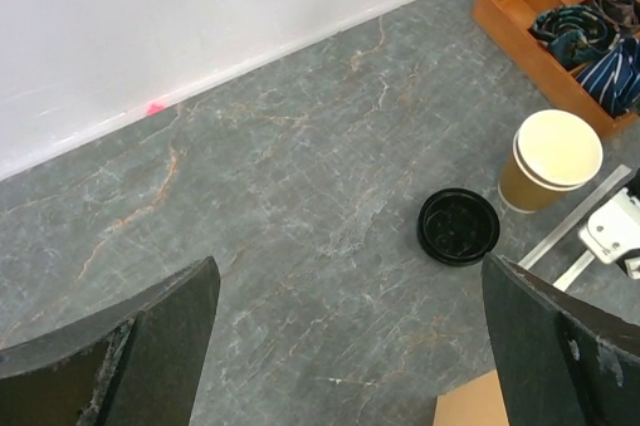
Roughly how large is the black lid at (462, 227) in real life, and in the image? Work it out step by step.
Real size: about 9.0 cm
Edge pixels: (418, 227), (498, 227)
Size in pixels = 498 - 418 = 80 px
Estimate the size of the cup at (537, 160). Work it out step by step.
Real size: about 11.6 cm
Edge pixels: (498, 183), (592, 130)
Size in pixels = sqrt((592 - 498)^2 + (183 - 130)^2) = 108 px
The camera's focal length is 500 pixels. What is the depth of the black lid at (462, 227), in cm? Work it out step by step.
Depth = focal length * real size / size in pixels = 500 * 9.0 / 80 = 56.2 cm
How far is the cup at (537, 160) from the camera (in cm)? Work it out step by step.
Depth = focal length * real size / size in pixels = 500 * 11.6 / 108 = 53.7 cm
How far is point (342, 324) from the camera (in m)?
0.518
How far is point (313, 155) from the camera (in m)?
0.599
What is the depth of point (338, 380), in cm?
49.5
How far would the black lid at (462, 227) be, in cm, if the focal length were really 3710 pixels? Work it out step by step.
Depth = focal length * real size / size in pixels = 3710 * 9.0 / 80 = 417.4 cm
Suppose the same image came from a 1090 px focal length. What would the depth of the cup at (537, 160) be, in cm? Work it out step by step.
Depth = focal length * real size / size in pixels = 1090 * 11.6 / 108 = 117.1 cm
